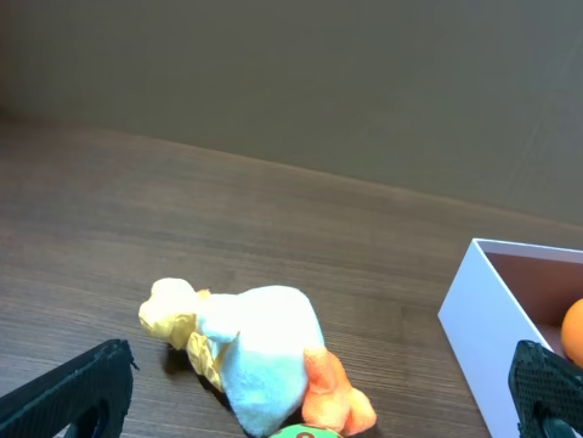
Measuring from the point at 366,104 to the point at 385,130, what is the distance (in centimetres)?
5.0

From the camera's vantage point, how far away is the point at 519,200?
601 mm

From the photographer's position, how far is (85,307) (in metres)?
0.330

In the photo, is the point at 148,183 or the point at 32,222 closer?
the point at 32,222

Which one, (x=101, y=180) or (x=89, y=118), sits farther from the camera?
(x=89, y=118)

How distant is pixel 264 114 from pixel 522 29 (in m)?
0.371

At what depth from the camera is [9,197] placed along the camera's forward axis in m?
0.449

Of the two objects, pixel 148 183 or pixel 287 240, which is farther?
pixel 148 183

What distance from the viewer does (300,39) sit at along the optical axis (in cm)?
54.1

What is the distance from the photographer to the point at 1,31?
23.99 inches

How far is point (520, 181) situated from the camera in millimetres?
586

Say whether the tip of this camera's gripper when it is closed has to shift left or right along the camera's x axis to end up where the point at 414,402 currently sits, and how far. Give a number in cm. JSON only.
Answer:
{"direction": "right", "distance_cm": 8.6}

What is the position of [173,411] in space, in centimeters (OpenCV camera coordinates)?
(-7.7, 12.6, 26.3)

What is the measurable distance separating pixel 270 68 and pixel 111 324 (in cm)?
40.3

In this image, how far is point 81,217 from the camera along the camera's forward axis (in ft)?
1.431

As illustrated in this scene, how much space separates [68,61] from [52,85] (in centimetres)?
5.1

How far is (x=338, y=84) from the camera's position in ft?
1.842

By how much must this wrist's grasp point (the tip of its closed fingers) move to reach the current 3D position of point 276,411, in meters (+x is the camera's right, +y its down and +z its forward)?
(-0.016, 0.084, 0.147)

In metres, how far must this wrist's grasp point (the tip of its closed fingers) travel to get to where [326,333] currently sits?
0.251

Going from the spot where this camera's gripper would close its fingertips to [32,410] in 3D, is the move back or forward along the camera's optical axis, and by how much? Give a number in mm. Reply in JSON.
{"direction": "back", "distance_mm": 27}

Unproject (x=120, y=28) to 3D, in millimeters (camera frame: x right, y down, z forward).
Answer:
(-240, -269, 577)

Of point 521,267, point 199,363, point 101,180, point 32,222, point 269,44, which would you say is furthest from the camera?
point 269,44

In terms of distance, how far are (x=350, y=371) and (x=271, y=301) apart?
10.0cm

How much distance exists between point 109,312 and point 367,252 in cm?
26.7

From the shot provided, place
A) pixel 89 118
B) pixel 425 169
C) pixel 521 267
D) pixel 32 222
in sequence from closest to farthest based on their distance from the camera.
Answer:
pixel 521 267 < pixel 32 222 < pixel 425 169 < pixel 89 118

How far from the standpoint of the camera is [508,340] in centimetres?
26.0

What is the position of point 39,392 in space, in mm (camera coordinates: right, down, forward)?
(-43, 30, 70)
